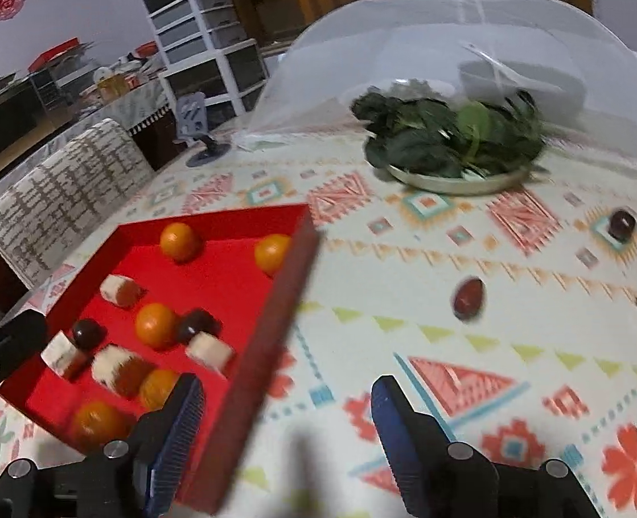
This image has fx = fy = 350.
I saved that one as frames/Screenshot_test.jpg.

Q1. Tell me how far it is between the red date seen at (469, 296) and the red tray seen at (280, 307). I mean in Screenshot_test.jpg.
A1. 4.8 inches

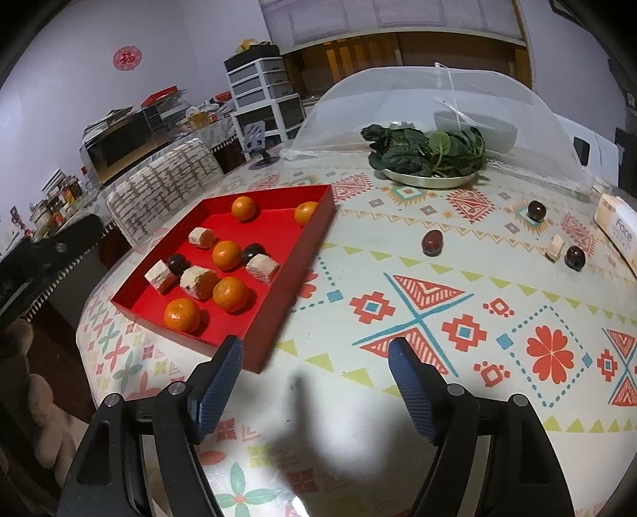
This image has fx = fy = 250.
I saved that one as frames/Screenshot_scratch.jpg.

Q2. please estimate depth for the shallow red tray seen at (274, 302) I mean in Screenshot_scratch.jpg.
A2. 7.6 inches

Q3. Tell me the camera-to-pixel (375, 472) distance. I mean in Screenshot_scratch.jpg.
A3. 4.2 inches

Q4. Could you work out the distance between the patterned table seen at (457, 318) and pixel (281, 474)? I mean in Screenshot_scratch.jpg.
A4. 6.8 inches

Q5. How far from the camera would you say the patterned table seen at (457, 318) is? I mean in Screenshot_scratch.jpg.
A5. 6.6 inches

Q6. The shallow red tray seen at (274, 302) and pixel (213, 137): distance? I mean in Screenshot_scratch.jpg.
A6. 62.5 inches

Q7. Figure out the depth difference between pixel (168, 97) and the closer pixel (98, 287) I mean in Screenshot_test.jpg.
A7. 44.4 inches

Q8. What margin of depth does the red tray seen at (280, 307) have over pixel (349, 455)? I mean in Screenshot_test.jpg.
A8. 2.6 inches

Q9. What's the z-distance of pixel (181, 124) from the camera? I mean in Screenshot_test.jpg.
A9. 20.4 inches

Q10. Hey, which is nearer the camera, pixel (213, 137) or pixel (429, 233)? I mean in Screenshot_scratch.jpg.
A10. pixel (429, 233)

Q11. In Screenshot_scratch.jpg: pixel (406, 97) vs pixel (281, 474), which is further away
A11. pixel (406, 97)

